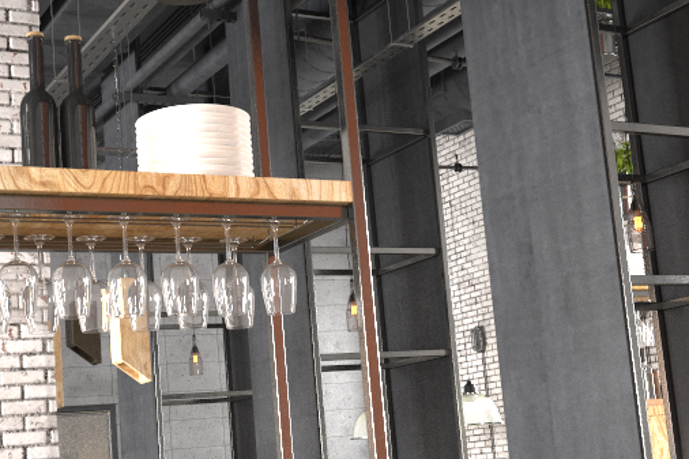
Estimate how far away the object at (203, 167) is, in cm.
353.1
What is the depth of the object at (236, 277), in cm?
364.8
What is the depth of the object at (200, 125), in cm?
355.1
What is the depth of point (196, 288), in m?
3.52
